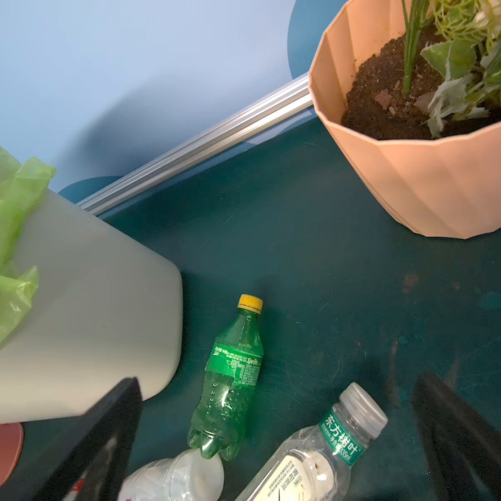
Should the camera pan left to bring the white cap @ x=357, y=401 to the centre of the shot?
no
Calling sorted(objects, key=lambda o: o.y) on pixel coordinates with y pointing down, which is first, the yellow cap @ x=251, y=303 or the white cap @ x=357, y=401?
the yellow cap
Cutting a strip off one side of this photo to lose the white cap @ x=357, y=401 but keep the yellow cap @ x=251, y=303, which side should I cut, right or left?
right
